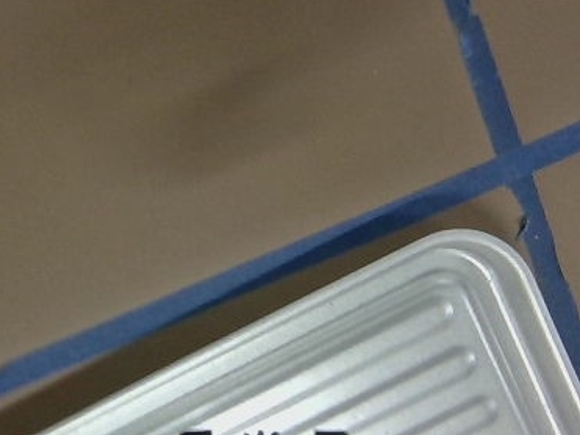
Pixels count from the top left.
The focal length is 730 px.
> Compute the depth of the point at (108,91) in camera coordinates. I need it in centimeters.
The camera is 23.2 centimeters from the point at (108,91).
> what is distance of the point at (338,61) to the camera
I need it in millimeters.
Maybe 243 millimeters.
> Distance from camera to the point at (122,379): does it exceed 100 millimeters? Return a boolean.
True
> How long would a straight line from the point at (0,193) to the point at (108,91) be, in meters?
Somewhere around 0.049 meters.
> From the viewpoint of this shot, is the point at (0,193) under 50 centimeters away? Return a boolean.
True
